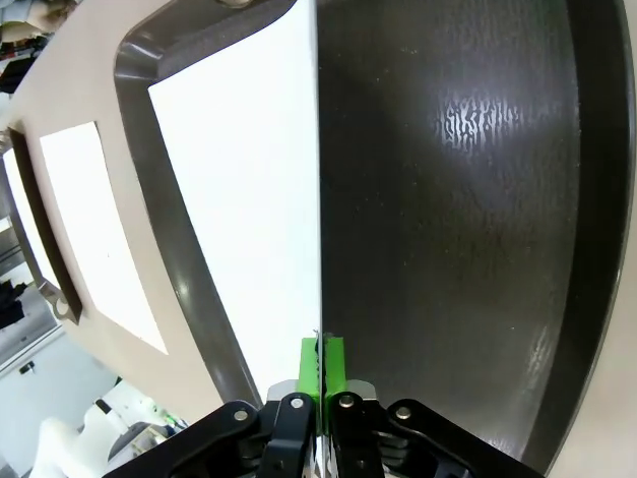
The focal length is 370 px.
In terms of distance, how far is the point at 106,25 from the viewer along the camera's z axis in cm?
24.1

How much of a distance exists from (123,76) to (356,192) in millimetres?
180

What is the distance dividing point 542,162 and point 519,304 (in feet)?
0.232

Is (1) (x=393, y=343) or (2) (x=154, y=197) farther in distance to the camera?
(2) (x=154, y=197)

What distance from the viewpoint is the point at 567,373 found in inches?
5.86

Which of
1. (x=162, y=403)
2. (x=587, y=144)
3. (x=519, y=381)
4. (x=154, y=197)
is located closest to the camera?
(x=587, y=144)

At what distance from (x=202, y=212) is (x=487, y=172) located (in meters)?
0.191

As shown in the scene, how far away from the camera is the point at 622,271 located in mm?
121

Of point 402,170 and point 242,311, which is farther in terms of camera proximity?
point 242,311

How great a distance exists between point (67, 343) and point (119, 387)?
3856 millimetres

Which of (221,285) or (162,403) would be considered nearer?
(221,285)

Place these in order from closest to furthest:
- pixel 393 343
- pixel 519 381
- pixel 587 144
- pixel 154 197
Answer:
pixel 587 144 → pixel 519 381 → pixel 393 343 → pixel 154 197

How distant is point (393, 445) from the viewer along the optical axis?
103 mm

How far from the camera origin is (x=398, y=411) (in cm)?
10.7

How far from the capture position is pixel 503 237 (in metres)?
0.152

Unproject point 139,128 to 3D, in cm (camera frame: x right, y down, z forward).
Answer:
(-12.7, -7.9, 23.2)

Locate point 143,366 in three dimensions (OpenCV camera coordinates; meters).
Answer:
(-0.282, 0.203, 0.520)

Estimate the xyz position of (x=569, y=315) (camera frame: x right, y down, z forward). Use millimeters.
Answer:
(119, 35, 143)

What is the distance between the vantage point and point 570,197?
0.419 feet

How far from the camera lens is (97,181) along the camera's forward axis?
13.56 inches

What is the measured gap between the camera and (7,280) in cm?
280.9

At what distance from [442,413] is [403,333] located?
0.070 meters

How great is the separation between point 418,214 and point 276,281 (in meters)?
0.113
